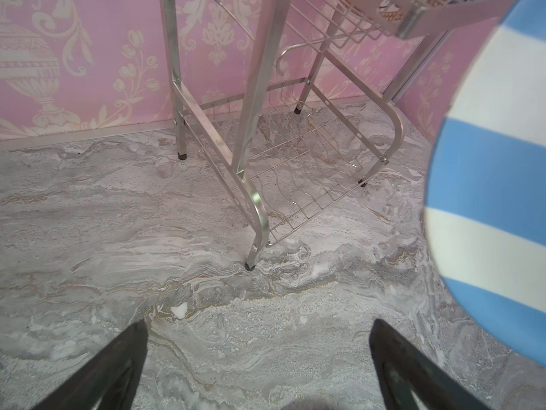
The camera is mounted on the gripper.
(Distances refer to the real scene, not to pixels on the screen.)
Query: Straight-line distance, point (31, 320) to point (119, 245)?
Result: Best guess: 11.6 centimetres.
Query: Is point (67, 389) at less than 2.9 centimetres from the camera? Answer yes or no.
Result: no
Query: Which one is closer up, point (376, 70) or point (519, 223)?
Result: Should be point (519, 223).
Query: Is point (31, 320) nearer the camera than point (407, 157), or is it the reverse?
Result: Point (31, 320).
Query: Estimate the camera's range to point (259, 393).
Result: Maybe 29.1 centimetres.
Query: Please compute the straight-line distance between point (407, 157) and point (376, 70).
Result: I'd say 25.3 centimetres.
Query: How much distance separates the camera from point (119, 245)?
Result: It's 32.1 centimetres away.
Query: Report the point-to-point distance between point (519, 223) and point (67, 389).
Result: Best guess: 17.3 centimetres.
